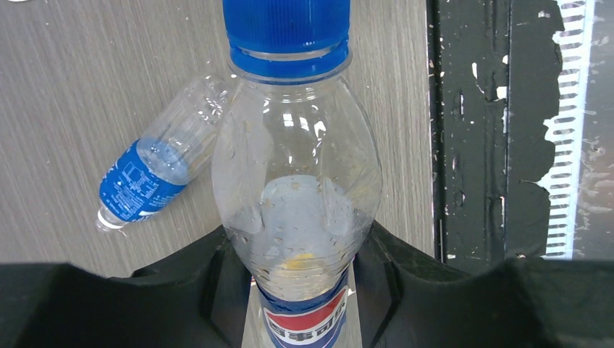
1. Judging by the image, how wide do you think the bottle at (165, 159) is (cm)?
6.0 centimeters
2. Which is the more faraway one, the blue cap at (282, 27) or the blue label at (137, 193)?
the blue label
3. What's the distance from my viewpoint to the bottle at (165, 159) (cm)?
29.3 centimeters
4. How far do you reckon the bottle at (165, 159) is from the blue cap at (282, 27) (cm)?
26.0 centimeters
